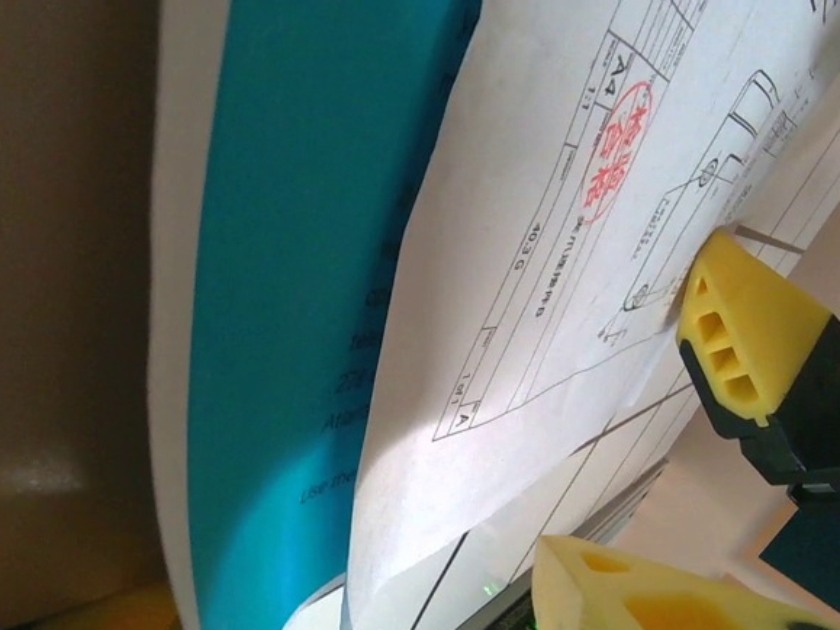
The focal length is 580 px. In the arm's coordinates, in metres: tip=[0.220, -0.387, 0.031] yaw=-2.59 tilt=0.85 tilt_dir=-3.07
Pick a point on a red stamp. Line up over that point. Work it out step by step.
Red stamp: at (623, 134)
Spot straight below the gripper: (338, 497)
Gap right in the image: about 0.075 m
Gap up in the image: about 0.041 m
Image right, in the arm's axes = (cos(yaw), sin(yaw)) = (cos(-2.59), sin(-2.59)) = (-0.852, -0.524)
Image up, in the arm's axes = (-sin(yaw), cos(yaw)) = (0.524, -0.852)
Move = gap right * image right + gap up * image up = 0.075 * (-0.852, -0.524) + 0.041 * (0.524, -0.852) = (-0.042, -0.074) m
Goal = tip + move = (0.220, -0.387) + (-0.042, -0.074) = (0.178, -0.461) m
Length of the move = sqrt((-0.042)^2 + (-0.074)^2) = 0.085 m
Lined up before moving (within 0.02 m)? 0.085 >= 0.02, so no
